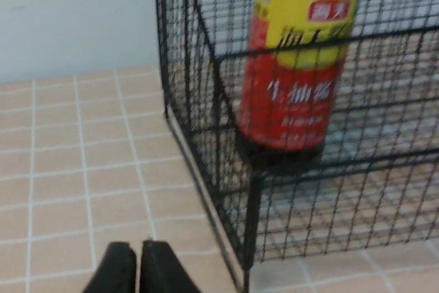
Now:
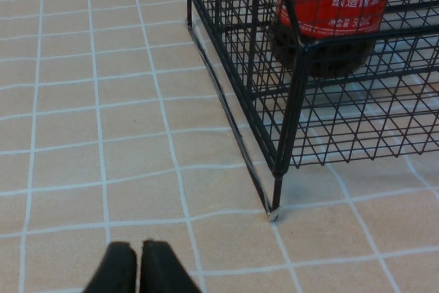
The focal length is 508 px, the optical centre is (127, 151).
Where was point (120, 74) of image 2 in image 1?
[107, 165]
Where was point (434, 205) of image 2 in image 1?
[381, 286]
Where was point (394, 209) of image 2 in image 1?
[347, 291]
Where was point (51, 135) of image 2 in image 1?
[46, 224]
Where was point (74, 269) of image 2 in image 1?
out of view
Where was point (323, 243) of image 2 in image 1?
out of view
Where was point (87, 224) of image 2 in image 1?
out of view
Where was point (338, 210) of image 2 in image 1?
[300, 292]
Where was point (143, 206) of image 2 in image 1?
hidden
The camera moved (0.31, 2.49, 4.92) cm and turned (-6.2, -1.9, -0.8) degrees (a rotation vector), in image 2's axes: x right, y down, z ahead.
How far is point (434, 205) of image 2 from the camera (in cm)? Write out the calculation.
Same point in image 1: (381, 286)
Lens distortion: small
Without the rotation = (381, 286) rotated by (6.2, 1.9, 0.8) degrees = (395, 234)
Parallax in x = 395 - 434 = -39 px
Pixels from centre = 395 - 127 = 268 px
Depth = (focal length * move right - pixels from centre * move ahead) / parallax = (508 * 0.31 - 268 * 4.92) / (-39) = (157.48 - 1318.56) / (-39) = -1161.08 / (-39) = 29.8 cm
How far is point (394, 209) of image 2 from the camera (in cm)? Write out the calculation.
Same point in image 1: (347, 291)
Lens distortion: small
Without the rotation = (347, 291) rotated by (6.2, 1.9, 0.8) degrees = (360, 238)
Parallax in x = 360 - 394 = -34 px
Pixels from centre = 360 - 127 = 233 px
Depth = (focal length * move right - pixels from centre * move ahead) / parallax = (508 * 0.31 - 233 * 4.92) / (-34) = (157.48 - 1146.36) / (-34) = -988.88 / (-34) = 29.1 cm
